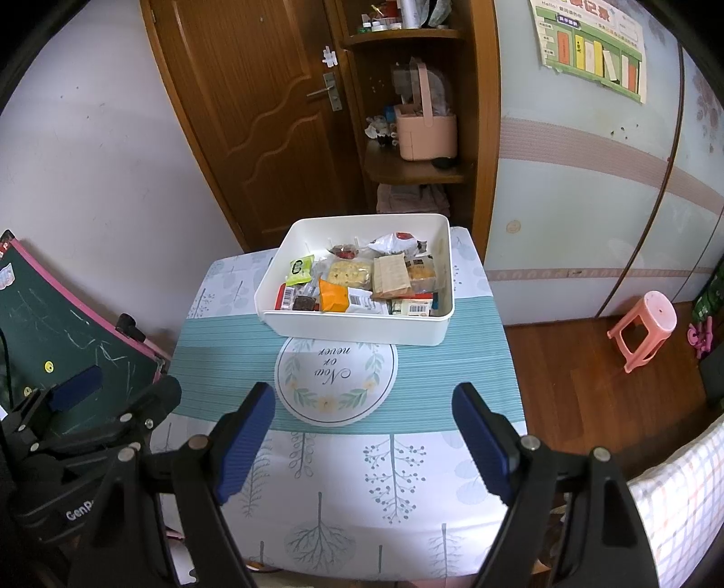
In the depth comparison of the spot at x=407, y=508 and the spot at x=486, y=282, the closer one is the spot at x=407, y=508.
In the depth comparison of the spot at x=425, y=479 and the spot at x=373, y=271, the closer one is the spot at x=425, y=479.
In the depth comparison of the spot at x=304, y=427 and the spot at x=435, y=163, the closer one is the spot at x=304, y=427.
